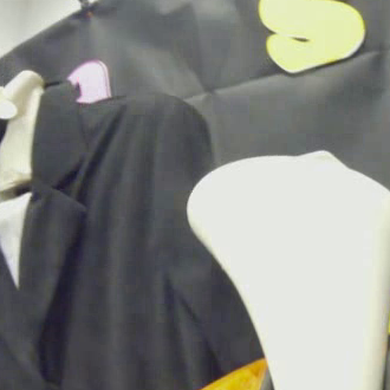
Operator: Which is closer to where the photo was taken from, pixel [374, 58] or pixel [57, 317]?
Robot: pixel [57, 317]
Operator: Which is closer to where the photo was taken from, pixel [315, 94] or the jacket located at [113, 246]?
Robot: the jacket located at [113, 246]
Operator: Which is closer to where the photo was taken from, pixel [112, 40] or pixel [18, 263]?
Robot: pixel [18, 263]
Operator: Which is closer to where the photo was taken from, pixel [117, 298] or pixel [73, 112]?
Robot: pixel [117, 298]
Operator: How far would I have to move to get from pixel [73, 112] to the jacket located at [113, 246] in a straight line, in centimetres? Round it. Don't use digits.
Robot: sixteen centimetres
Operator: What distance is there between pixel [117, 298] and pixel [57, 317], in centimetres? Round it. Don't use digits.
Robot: eight centimetres
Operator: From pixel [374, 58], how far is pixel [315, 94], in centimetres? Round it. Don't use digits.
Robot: fourteen centimetres
